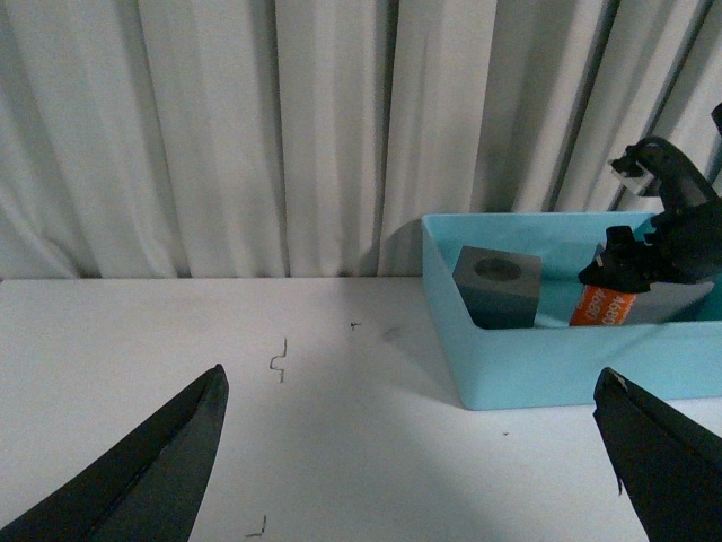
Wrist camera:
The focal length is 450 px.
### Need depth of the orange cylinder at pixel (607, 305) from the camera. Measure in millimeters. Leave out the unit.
417

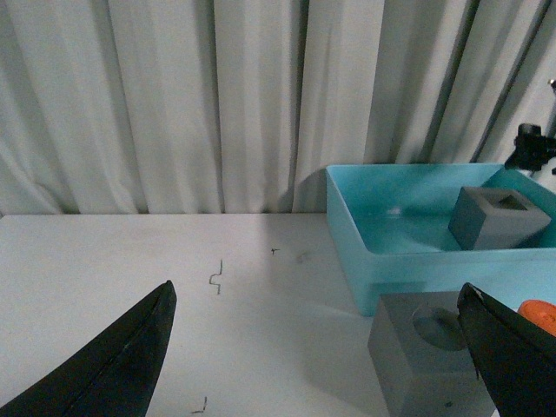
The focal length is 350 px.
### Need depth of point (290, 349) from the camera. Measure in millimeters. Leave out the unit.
389

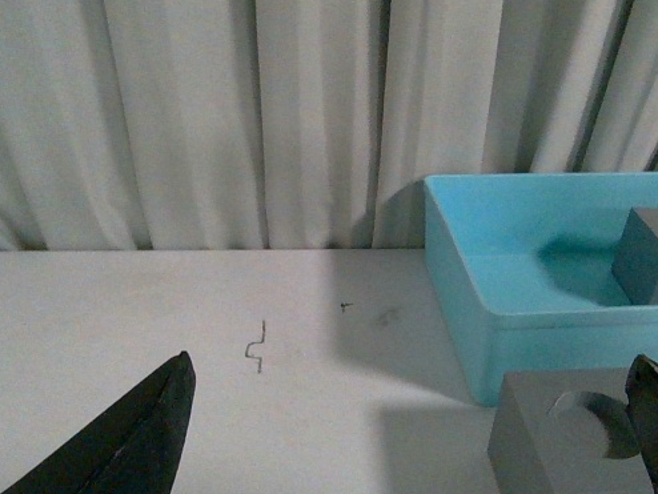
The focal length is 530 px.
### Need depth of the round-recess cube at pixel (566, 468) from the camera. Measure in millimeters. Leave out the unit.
277

